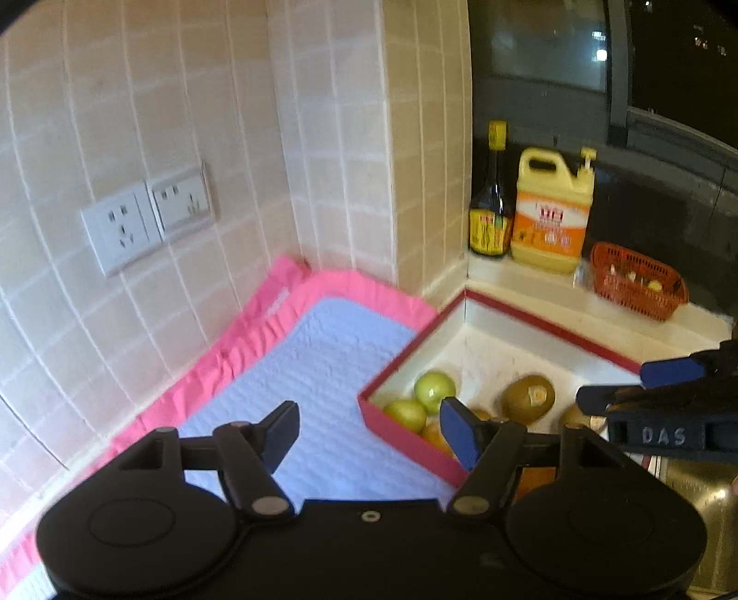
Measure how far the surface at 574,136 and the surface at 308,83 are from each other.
45.7 centimetres

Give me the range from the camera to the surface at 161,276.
The camera is 38.1 centimetres from the surface at 161,276.

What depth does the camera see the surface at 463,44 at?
The depth is 41.6 centimetres.

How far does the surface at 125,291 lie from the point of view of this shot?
That's 34.2 centimetres.

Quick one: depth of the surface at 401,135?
Close to 38.3 centimetres.

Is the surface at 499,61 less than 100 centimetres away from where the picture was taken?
yes

